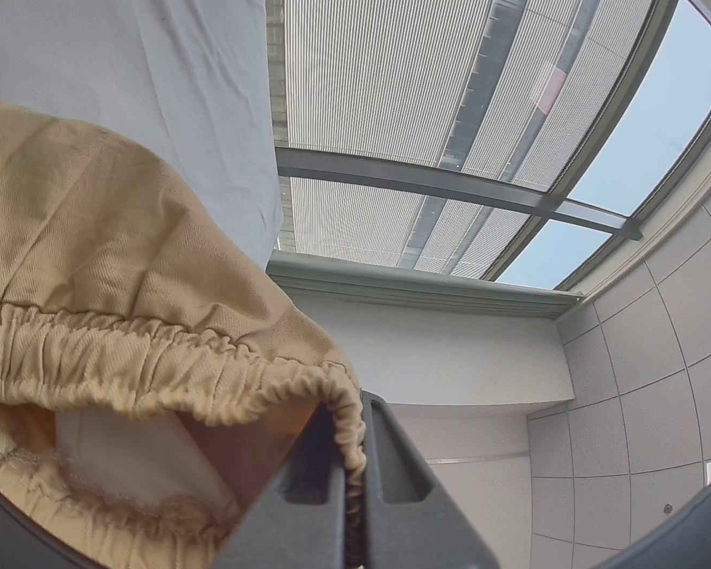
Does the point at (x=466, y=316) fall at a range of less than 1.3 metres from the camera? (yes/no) No.
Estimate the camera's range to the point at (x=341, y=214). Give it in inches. 64.3 inches.
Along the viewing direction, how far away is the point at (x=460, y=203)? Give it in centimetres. 152.0 centimetres.
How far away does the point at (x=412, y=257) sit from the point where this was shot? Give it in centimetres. 196.6 centimetres.
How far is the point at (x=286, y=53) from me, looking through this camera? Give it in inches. 36.4 inches.
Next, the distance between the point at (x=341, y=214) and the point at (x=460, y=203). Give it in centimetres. 70.7 centimetres.
